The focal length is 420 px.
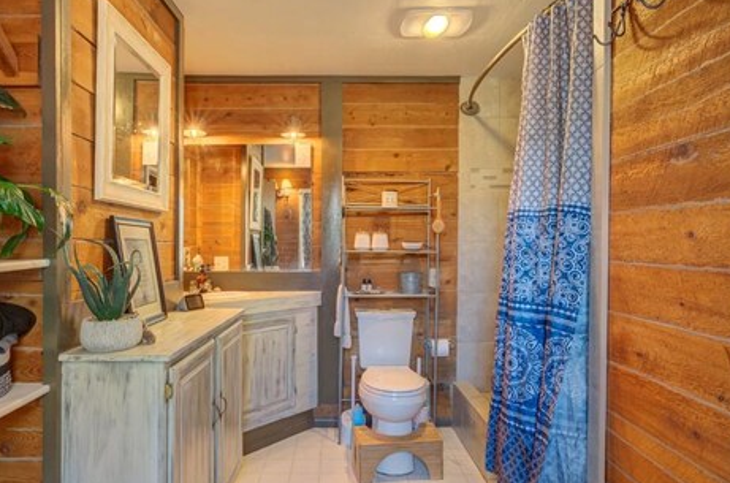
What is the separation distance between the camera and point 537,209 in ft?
5.38

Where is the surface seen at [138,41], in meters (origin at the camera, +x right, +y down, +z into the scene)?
(-0.93, -0.82, 1.67)

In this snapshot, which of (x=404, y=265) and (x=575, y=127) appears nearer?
(x=575, y=127)

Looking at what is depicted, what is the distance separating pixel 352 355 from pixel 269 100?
1.88m

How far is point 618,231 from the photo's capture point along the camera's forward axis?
136 centimetres

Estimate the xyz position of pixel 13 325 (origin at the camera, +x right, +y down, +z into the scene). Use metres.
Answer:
(-0.99, 0.24, 1.13)

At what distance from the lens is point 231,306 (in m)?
2.41

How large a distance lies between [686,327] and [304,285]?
2168 millimetres

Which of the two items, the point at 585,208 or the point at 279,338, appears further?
the point at 279,338

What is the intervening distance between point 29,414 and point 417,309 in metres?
2.27

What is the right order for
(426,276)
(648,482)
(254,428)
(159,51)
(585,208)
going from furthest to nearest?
(426,276), (254,428), (159,51), (585,208), (648,482)

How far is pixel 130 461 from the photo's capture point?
1235 millimetres

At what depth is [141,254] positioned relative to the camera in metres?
1.68

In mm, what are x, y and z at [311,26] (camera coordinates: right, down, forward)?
(-297, -1161, 2244)

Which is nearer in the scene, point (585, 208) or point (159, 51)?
point (585, 208)

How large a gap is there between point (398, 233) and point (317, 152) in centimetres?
81

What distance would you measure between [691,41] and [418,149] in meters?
1.99

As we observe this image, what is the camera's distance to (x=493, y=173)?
3.04 m

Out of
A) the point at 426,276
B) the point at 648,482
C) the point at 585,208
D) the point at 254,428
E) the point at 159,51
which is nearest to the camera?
the point at 648,482

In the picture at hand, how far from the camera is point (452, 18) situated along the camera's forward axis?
211 centimetres

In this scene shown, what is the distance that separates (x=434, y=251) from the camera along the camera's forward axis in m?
3.00

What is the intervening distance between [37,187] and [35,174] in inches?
6.8

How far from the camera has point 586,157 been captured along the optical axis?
147 cm
